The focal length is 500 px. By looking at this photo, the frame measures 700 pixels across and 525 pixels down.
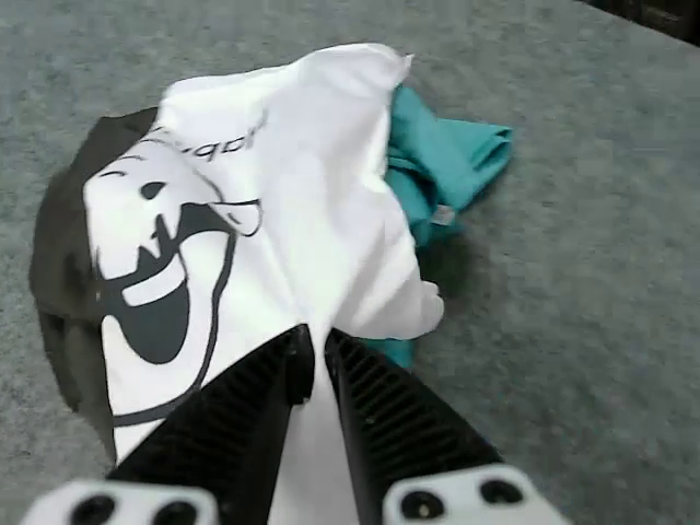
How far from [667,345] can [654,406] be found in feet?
0.12

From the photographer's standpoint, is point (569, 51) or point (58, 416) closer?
point (58, 416)

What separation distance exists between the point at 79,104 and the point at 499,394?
350 millimetres

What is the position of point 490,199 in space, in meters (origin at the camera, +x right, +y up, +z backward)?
(0.100, 0.037, -0.325)

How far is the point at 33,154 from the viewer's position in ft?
1.16

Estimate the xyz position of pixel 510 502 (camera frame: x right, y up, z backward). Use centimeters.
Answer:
(2.6, -3.6, -7.4)

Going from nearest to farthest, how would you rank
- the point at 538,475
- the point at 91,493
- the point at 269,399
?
the point at 91,493
the point at 269,399
the point at 538,475

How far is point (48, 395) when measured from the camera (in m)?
0.29

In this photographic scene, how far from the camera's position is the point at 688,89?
34.4 cm

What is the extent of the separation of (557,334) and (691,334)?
0.08 meters

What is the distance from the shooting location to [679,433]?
27.5 cm

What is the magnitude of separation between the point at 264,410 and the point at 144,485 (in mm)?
27

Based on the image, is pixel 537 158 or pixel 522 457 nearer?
pixel 522 457

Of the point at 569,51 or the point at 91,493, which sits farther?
the point at 569,51

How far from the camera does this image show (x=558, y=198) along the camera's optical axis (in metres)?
0.32

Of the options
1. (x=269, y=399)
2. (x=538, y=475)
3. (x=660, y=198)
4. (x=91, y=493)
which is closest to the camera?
(x=91, y=493)

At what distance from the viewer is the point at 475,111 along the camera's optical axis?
0.34 m

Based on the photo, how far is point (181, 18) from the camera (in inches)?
15.26

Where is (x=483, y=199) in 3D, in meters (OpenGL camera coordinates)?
(0.096, 0.037, -0.326)

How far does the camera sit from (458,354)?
11.53 inches

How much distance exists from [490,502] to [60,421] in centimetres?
28.1

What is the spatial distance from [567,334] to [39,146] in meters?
0.38

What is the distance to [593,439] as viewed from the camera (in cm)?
27.8
